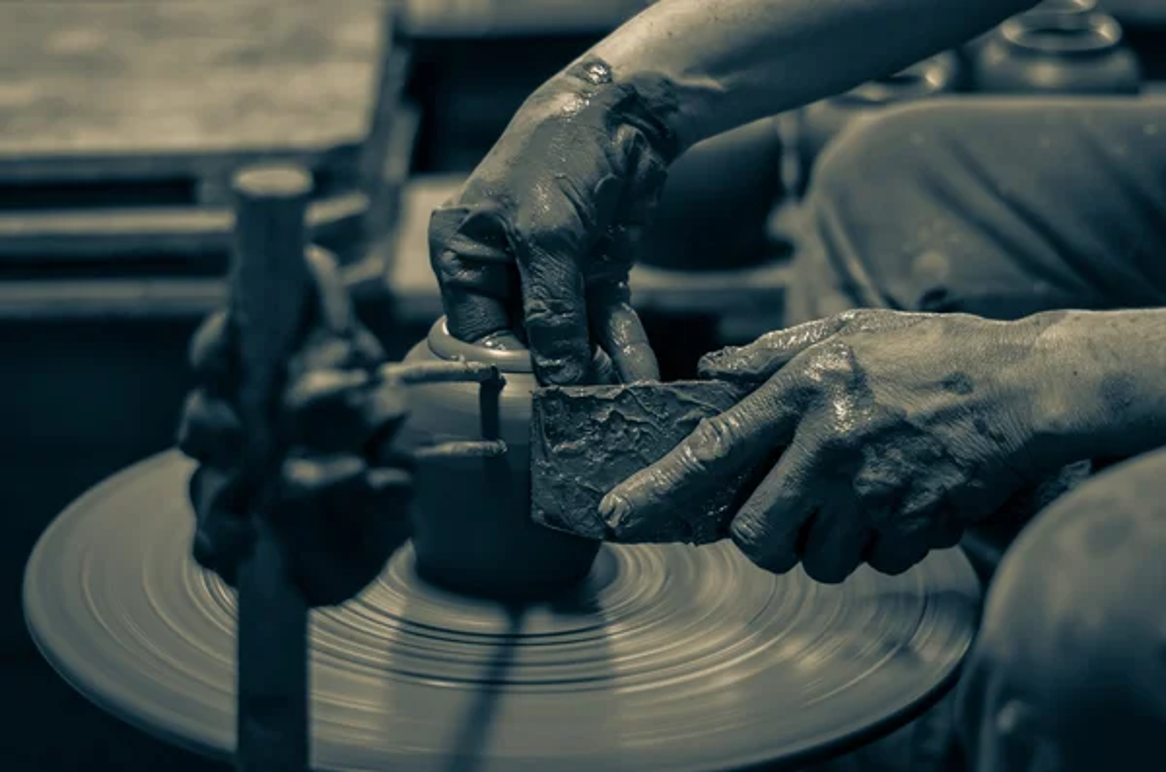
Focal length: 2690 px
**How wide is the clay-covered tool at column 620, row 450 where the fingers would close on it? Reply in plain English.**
About 7.6 centimetres across.

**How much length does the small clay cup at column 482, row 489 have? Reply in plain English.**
Estimated 10.8 centimetres.

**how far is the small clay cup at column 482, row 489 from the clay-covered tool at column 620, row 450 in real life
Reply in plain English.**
Estimated: 6.7 centimetres.

